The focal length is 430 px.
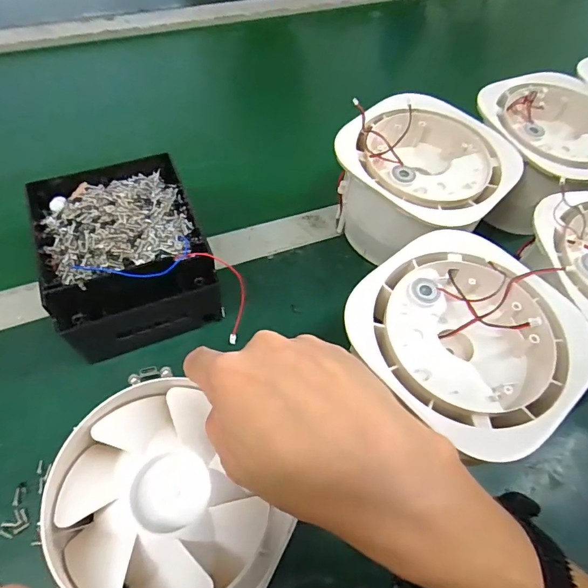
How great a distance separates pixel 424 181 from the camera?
0.35 metres

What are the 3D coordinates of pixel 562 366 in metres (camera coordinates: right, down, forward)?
(0.169, 0.045, 0.270)

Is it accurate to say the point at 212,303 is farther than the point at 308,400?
Yes

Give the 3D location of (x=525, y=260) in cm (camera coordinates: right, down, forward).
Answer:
(19.5, -2.8, 36.1)

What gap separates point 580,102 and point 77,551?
0.56 m

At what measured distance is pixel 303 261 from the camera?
411 millimetres

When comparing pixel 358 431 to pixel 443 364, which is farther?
pixel 443 364

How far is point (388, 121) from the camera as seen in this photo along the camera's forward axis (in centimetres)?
38.6

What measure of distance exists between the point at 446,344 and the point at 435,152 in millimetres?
197

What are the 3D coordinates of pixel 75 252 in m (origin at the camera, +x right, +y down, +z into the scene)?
(-0.165, -0.031, 0.324)

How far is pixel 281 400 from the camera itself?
0.17m

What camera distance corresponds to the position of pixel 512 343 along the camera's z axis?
294 mm

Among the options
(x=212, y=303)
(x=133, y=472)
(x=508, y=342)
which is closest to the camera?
(x=133, y=472)

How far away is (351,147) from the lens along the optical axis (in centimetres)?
36.0

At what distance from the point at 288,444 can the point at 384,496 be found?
3.9 centimetres

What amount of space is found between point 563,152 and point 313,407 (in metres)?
0.36

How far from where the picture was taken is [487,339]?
0.998 ft

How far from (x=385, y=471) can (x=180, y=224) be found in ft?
0.85

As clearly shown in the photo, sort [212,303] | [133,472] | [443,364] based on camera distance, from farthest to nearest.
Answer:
[212,303], [443,364], [133,472]

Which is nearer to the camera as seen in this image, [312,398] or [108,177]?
[312,398]

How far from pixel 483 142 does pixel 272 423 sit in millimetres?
337

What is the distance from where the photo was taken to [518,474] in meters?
0.32

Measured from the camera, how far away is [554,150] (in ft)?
1.25
